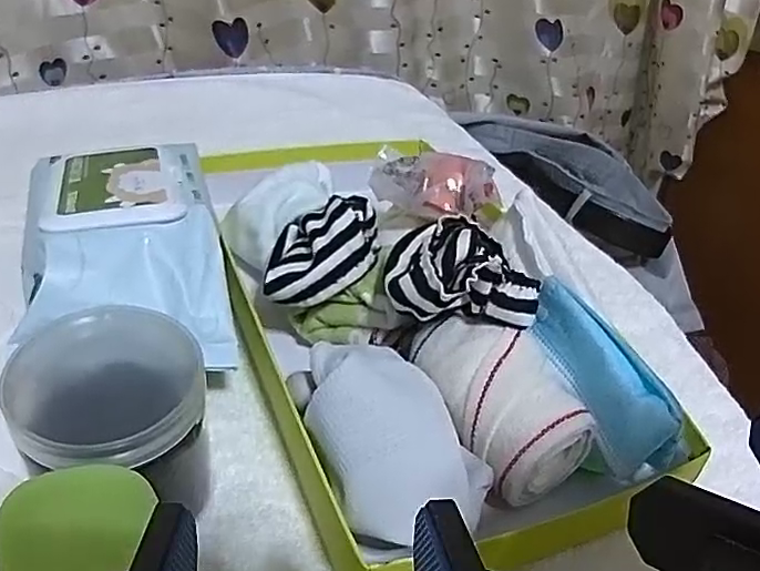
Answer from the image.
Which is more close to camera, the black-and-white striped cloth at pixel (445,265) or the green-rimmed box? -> the green-rimmed box
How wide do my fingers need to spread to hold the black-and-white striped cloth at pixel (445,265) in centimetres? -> around 5.5 cm
